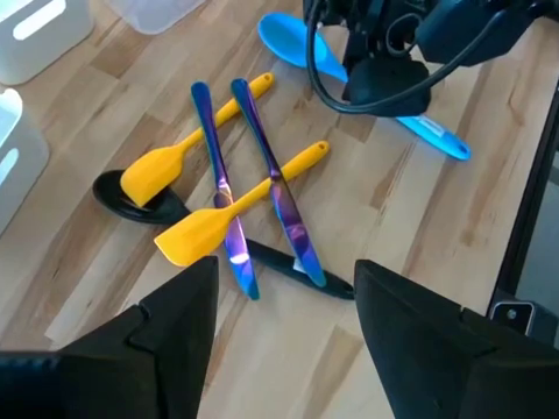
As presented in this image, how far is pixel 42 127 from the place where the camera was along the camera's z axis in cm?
36.2

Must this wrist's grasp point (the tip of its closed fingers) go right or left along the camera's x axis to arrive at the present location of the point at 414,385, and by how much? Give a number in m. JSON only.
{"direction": "right", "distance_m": 0.025}

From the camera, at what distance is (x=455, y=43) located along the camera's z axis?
0.820 feet

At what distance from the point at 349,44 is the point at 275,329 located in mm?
268

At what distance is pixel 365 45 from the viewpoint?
0.335 metres

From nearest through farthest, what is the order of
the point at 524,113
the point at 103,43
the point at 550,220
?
the point at 103,43
the point at 524,113
the point at 550,220

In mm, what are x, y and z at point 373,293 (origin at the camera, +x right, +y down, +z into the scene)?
(22, 20, 91)

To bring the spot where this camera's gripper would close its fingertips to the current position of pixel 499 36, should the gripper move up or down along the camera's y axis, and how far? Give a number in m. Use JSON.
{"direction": "up", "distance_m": 0.128}

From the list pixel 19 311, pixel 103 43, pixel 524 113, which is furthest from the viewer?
pixel 524 113

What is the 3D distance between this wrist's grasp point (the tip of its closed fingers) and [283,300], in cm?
25.6

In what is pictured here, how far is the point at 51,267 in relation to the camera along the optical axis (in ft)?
1.071

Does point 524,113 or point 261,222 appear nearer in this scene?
point 261,222

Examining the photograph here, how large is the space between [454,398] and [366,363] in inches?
12.51

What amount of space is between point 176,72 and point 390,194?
0.876ft

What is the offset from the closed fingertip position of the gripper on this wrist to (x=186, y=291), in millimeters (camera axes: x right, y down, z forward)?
(-21, -3, -31)

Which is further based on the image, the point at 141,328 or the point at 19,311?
the point at 19,311

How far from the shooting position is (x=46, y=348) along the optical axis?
0.307m

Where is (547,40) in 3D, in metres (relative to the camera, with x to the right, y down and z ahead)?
(0.349, -0.222, 0.520)

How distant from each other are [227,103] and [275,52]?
77 millimetres

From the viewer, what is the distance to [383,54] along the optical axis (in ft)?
1.083

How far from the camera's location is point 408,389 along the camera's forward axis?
3.03 inches

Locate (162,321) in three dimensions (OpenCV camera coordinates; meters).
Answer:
(-0.021, 0.020, 0.066)

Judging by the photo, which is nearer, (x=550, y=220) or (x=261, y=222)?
(x=261, y=222)

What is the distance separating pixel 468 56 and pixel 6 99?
13.86 inches

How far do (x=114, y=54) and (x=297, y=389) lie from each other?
0.390 meters

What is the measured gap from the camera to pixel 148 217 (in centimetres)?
33.2

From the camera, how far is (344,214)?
39.4 centimetres
